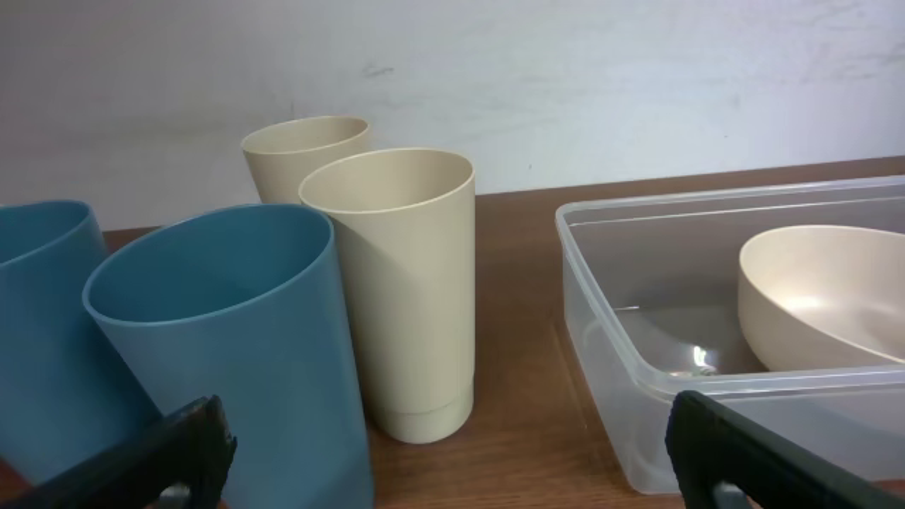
1. Would the container at (652, 246) get closer to the centre if the camera's view shifted left?
No
2. If the photo were rotated 360 degrees, which side would the blue cup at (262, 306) end up on, right or left?
Left
3. After a vertical flip of this frame, where would the container at (652, 246) appear: left or right?
Right
4. Would a sideways shift to the camera's left take the gripper toward or away from the blue cup?
Toward
